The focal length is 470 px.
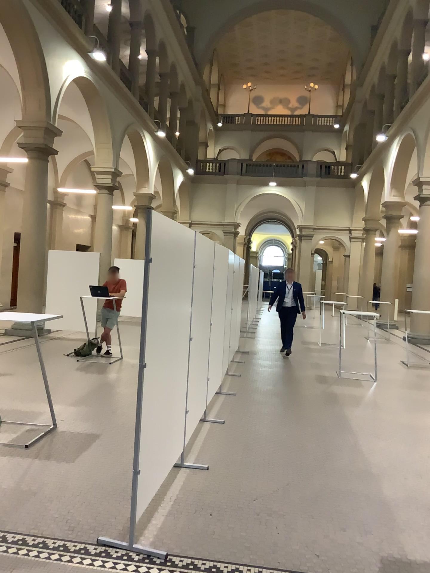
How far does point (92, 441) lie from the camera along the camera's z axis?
169 inches

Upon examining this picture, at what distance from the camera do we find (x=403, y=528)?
308 centimetres

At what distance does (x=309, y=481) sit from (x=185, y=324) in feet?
5.08

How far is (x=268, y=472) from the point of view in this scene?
12.5ft

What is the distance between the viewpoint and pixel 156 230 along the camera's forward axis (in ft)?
9.38

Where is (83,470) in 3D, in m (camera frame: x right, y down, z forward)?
(-1.02, 1.47, 3.68)

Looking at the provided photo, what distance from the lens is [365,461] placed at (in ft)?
13.6

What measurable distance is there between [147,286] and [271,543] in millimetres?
1698

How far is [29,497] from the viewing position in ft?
10.5

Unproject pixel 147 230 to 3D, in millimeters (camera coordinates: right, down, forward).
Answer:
(-392, -294, 2807)

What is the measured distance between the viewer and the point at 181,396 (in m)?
3.80

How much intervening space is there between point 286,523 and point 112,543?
111 cm

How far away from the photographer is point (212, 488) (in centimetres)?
348

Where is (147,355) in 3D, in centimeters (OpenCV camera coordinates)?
(-41, 47, 295)

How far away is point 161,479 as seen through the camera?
10.4 feet
